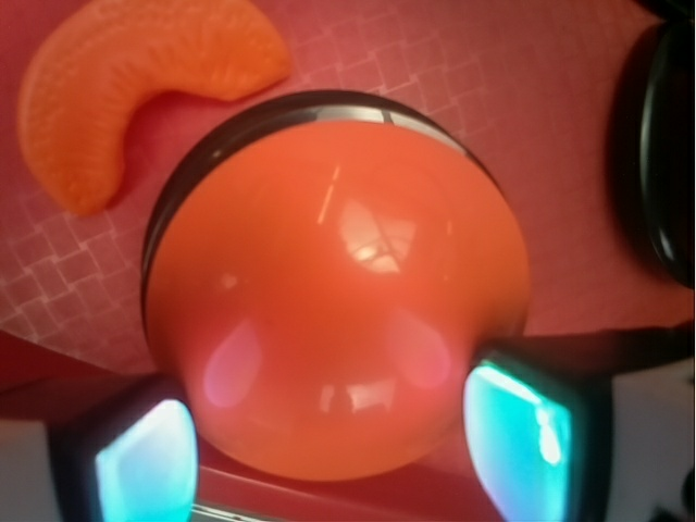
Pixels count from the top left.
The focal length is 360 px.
distance camera to the dome located at [338, 305] ... 57mm
more distant: pixel [241, 234] or pixel [250, 476] ... pixel [250, 476]
closest between pixel [210, 370] and pixel [578, 34] ... pixel [210, 370]
pixel [41, 154] depth from viewpoint ... 64mm
real distance pixel [250, 476] to pixel [578, 34] ... 142mm
